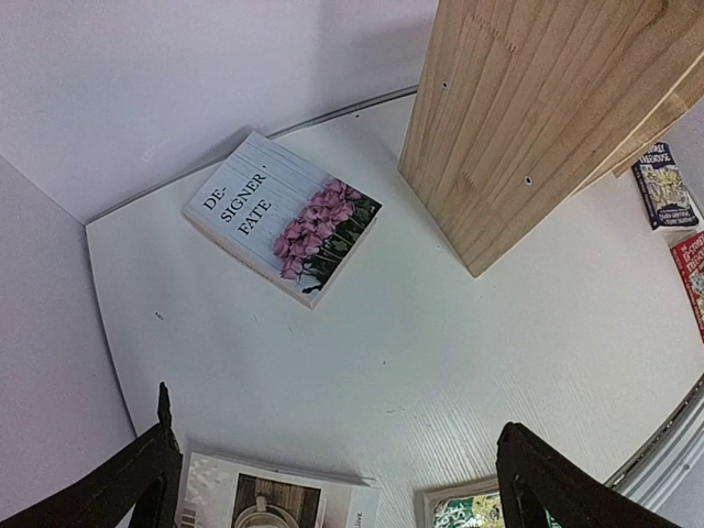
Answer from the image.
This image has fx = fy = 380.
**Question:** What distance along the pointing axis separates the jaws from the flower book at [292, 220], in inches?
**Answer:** 15.1 in

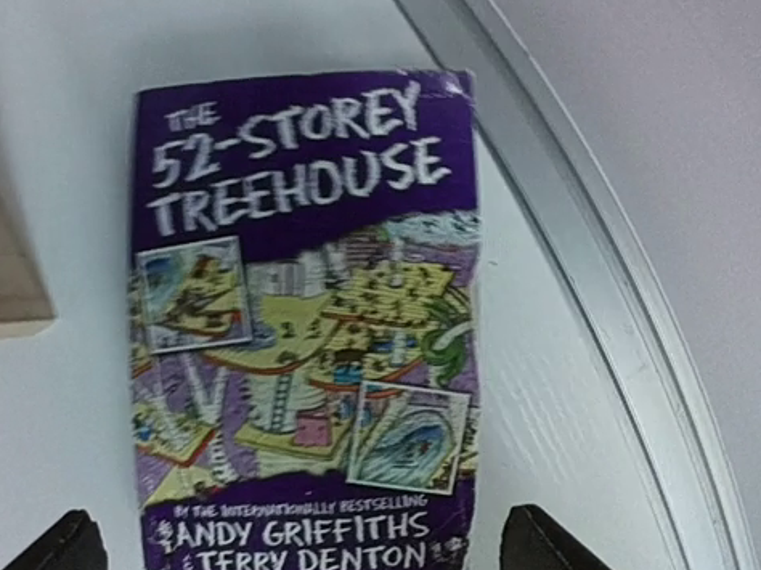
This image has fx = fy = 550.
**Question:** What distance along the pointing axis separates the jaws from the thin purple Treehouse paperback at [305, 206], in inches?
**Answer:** 5.0 in

